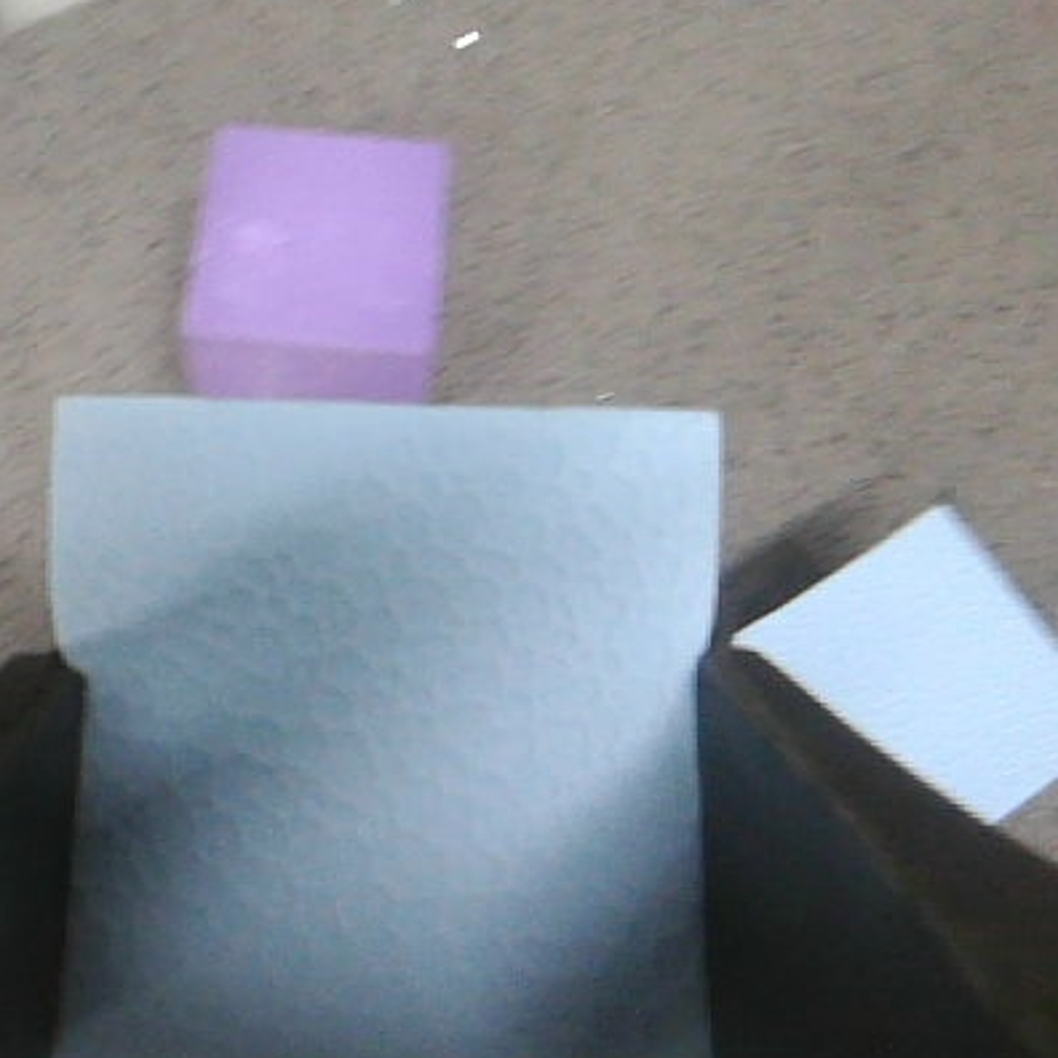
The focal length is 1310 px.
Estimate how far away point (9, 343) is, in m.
0.366
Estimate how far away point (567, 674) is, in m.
0.110
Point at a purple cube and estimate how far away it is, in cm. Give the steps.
Pixel: (316, 284)
Opposite edges: (195, 259), (442, 277)
Apparent span = sqrt((442 - 195)^2 + (277 - 259)^2) = 248 px
True span ≈ 5.9 cm
Depth = focal length * true span / apparent span = 1310 * 5.9 / 248 = 31.2 cm
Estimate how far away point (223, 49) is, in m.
0.411
